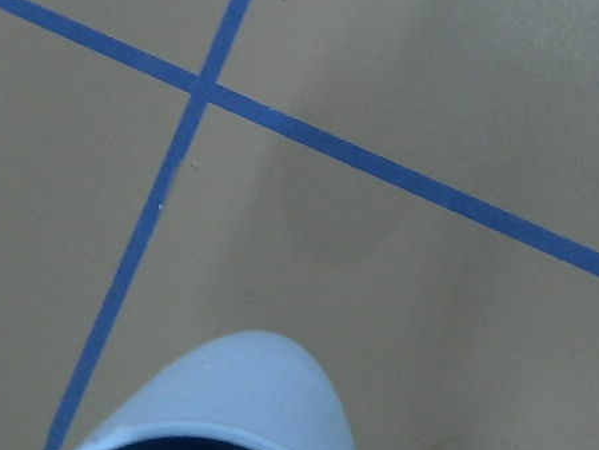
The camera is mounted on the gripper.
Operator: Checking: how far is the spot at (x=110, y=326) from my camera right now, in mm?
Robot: Depth: 328 millimeters.
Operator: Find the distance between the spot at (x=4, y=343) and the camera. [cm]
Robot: It's about 34.2 centimeters away.
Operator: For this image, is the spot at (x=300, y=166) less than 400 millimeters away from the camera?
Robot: yes
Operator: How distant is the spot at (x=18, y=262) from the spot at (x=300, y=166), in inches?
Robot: I'd say 6.5 inches.
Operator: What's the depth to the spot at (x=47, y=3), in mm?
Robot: 326 millimeters from the camera.
